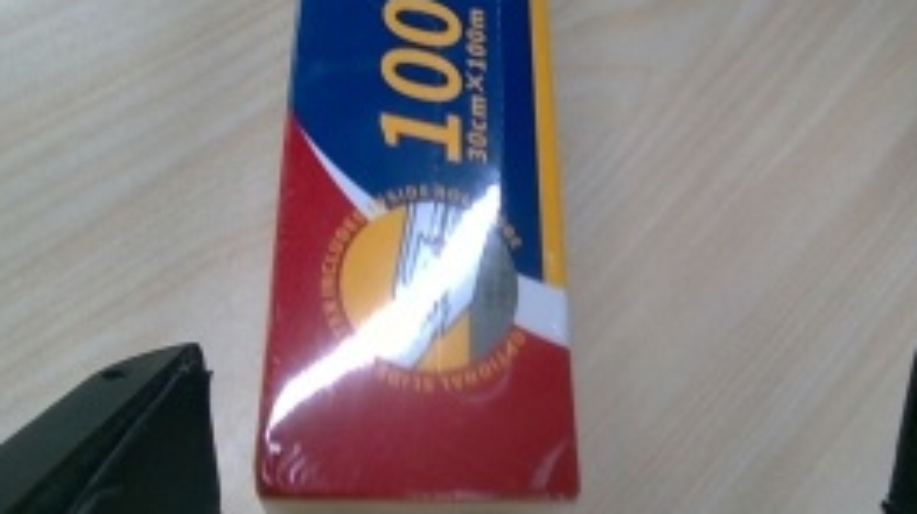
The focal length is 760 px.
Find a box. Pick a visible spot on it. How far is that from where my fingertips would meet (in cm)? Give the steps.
Where the fingertips would meet: pixel (544, 376), depth ≈ 11.4 cm
Box: pixel (414, 421), depth ≈ 12.0 cm
Forward = object depth - fingertip depth = 12.0 - 11.4 = 0.6 cm
Right of the fingertips ≈ -2.0 cm
Down from the fingertips ≈ 0.8 cm
Distance = √(forward² + right² + down²) = √(0.6² + (-2.0)² + 0.8²) = 2.2 cm
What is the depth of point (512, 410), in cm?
12.4
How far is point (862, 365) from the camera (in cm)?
20.5
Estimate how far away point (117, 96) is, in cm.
18.5
